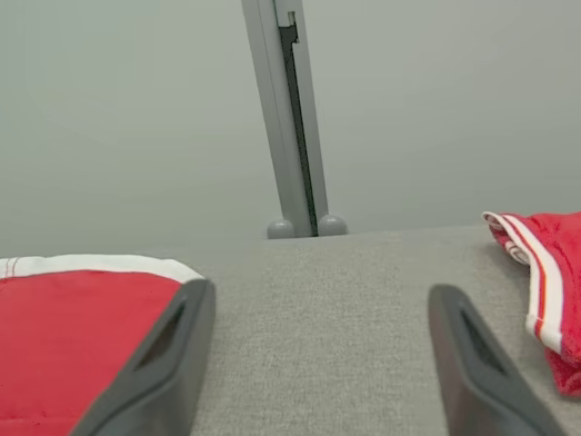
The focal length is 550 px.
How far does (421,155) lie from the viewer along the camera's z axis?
68.7cm

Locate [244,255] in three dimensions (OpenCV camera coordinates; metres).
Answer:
(-0.036, 0.029, 0.435)

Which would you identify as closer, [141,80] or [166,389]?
[166,389]

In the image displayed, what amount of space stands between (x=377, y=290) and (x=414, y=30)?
38.4cm

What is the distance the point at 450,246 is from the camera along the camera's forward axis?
0.401m

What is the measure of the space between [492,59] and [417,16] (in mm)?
99

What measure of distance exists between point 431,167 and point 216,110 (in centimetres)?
28.0

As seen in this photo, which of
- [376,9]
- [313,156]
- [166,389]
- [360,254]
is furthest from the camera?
[313,156]

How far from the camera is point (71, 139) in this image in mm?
750

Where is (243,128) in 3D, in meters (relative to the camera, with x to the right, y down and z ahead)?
(-0.059, -0.113, 0.707)

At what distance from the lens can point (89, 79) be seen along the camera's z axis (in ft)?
2.326

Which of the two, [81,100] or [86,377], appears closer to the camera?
[86,377]

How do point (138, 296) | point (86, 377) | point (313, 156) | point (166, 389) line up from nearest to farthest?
point (166, 389) < point (86, 377) < point (138, 296) < point (313, 156)

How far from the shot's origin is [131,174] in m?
0.760

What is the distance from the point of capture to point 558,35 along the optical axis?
601 millimetres

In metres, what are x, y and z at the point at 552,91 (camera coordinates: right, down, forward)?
(0.304, -0.148, 0.628)

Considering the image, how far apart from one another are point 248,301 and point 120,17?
0.455 m

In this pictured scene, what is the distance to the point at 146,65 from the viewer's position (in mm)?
690

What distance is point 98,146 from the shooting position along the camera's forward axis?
74.9 cm

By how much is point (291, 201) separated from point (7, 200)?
410 millimetres

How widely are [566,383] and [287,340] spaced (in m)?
0.151

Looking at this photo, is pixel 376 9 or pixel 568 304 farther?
pixel 376 9

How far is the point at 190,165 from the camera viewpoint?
2.431 ft
